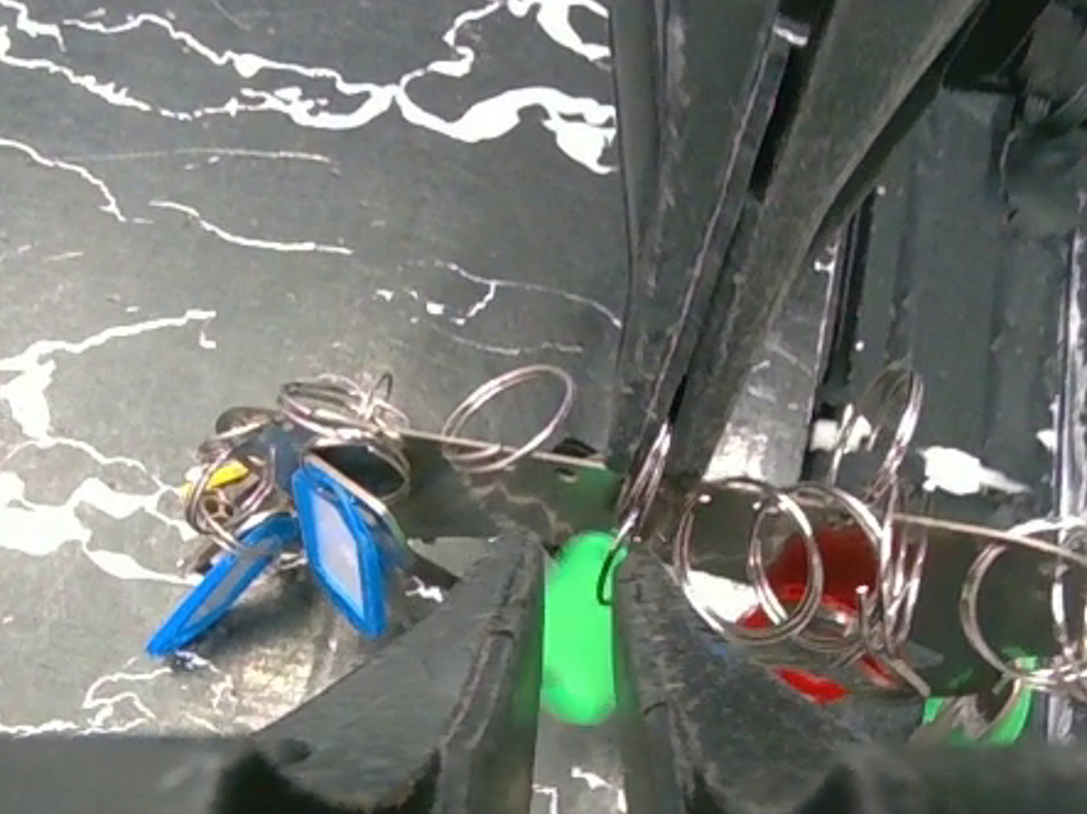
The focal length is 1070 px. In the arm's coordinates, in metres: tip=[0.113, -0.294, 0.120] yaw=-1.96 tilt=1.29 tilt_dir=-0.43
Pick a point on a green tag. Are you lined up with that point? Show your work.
Green tag: at (582, 567)
Going straight down, the gripper lands at: (569, 561)
Gap right in the picture: about 0.001 m
Gap up in the picture: about -0.001 m
Picture right, in the arm's axes = (cos(yaw), sin(yaw)) = (cos(-1.96), sin(-1.96)) = (-0.379, -0.925)
Picture up, in the arm's axes = (-sin(yaw), cos(yaw)) = (0.925, -0.379)
Move = gap right * picture right + gap up * picture up = 0.001 * (-0.379, -0.925) + (-0.001) * (0.925, -0.379) = (-0.001, -0.001) m
Target = tip + move = (0.113, -0.294) + (-0.001, -0.001) = (0.112, -0.295) m
Length of the move = sqrt((-0.001)^2 + (-0.001)^2) = 0.001 m
Lined up (within 0.02 m)? 0.001 < 0.02, so yes
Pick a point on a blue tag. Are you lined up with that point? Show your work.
Blue tag: at (344, 528)
Going straight down, the gripper lands at: (569, 561)
Gap right in the picture: about -0.034 m
Gap up in the picture: about 0.011 m
Picture right, in the arm's axes = (cos(yaw), sin(yaw)) = (cos(-1.96), sin(-1.96)) = (-0.379, -0.925)
Picture up, in the arm's axes = (-sin(yaw), cos(yaw)) = (0.925, -0.379)
Move = gap right * picture right + gap up * picture up = -0.034 * (-0.379, -0.925) + 0.011 * (0.925, -0.379) = (0.023, 0.027) m
Target = tip + move = (0.113, -0.294) + (0.023, 0.027) = (0.136, -0.267) m
Length of the move = sqrt(0.023^2 + 0.027^2) = 0.035 m
Lined up (within 0.02 m)? 0.035 >= 0.02, so no
